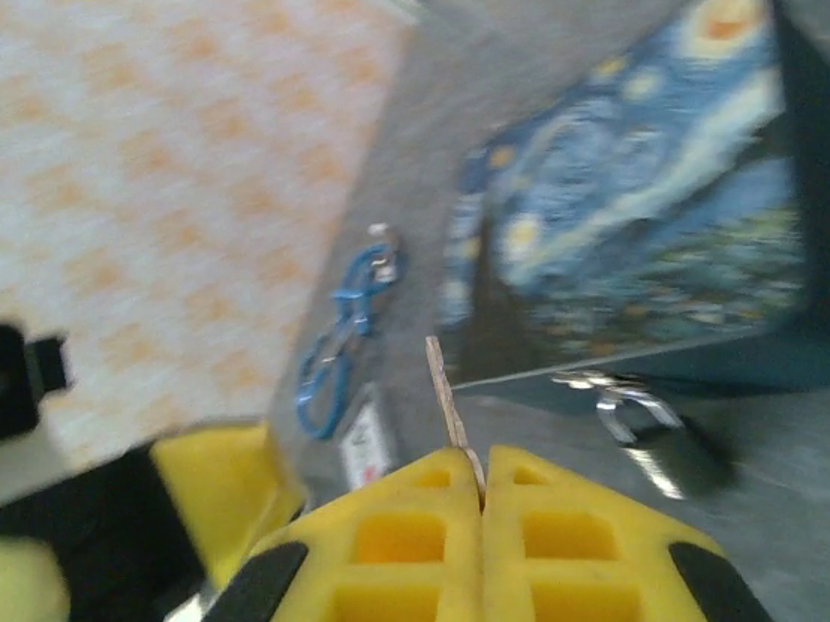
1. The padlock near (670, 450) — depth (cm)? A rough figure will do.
22 cm
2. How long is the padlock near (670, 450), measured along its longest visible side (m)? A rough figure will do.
0.06 m
